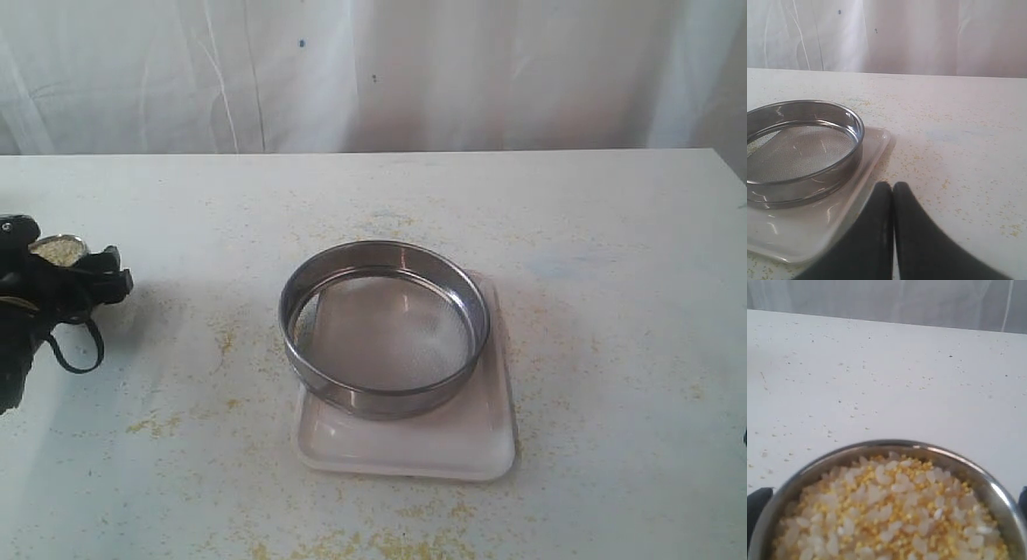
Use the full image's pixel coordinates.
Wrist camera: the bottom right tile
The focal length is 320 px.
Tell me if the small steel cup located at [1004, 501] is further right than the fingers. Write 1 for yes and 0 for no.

1

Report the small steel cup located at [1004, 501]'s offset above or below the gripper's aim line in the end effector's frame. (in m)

0.020 meters up

